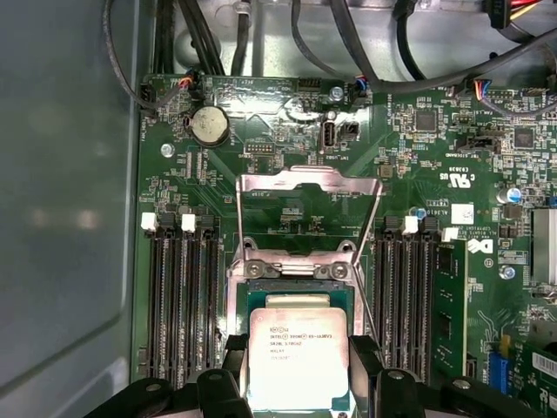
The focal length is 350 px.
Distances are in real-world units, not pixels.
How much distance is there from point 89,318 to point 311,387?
0.101 meters

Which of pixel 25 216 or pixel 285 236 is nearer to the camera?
pixel 25 216

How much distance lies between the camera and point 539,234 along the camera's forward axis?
0.191 meters

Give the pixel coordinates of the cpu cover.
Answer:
[309,182]

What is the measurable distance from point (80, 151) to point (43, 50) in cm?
3.9

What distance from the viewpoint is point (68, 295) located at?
135mm

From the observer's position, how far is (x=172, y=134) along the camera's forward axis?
7.63 inches

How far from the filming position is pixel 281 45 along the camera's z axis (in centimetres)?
21.1

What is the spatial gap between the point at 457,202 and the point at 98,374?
20.8 centimetres

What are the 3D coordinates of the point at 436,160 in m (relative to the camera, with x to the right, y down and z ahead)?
(0.091, -0.030, 0.197)

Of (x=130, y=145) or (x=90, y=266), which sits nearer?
(x=90, y=266)

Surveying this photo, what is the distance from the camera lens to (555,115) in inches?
7.83

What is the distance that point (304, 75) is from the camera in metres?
0.210

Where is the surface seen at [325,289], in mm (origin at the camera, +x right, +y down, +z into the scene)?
(21, 35, 157)

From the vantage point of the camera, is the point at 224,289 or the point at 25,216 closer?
the point at 25,216

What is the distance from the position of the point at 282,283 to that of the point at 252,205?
5.3 cm

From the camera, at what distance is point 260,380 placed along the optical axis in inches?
5.59

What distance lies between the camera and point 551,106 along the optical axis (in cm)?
19.2
